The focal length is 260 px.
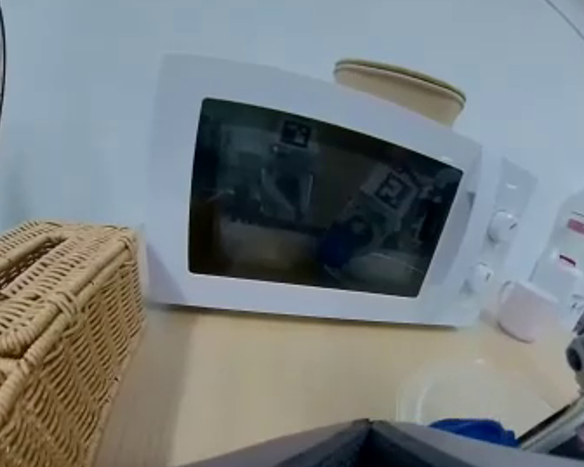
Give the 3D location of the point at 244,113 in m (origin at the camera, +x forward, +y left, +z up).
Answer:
(0.239, 0.045, 0.106)

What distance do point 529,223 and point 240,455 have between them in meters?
1.627

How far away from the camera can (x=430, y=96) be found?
10.55 inches

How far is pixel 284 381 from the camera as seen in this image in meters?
0.217

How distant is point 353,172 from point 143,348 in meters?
0.264

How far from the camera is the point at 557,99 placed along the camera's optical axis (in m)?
0.893

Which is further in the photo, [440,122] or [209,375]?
[440,122]

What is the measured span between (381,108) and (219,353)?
281 mm

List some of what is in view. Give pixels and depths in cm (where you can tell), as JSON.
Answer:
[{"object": "plate", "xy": [482, 388], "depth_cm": 20.9}, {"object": "cloth", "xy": [475, 431]}]

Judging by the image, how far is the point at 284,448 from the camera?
69 mm

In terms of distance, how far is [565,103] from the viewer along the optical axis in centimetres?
89.4

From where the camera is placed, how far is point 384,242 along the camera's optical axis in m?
0.280

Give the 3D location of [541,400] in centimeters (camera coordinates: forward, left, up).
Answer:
(18.0, -29.3, -19.5)

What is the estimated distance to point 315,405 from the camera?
0.192 metres

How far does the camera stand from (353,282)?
292mm

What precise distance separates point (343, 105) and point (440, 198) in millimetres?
144

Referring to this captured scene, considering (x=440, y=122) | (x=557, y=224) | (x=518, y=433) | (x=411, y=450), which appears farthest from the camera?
(x=557, y=224)

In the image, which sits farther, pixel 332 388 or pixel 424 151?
pixel 424 151
